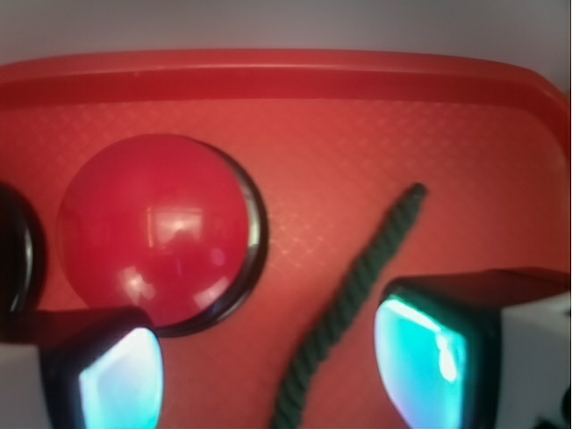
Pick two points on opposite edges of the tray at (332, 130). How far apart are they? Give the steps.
True span ~ 15.0 cm
Edges: (285, 51), (285, 369)
Span in the image = 369 - 51 = 318 px
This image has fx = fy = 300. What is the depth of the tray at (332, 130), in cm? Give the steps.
Depth = focal length * true span / span in the image = 300 * 15.0 / 318 = 14.2 cm
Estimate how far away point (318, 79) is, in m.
0.14
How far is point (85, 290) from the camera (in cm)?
10.0
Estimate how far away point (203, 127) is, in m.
0.15
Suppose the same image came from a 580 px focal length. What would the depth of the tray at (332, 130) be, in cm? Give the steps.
Depth = focal length * true span / span in the image = 580 * 15.0 / 318 = 27.4 cm
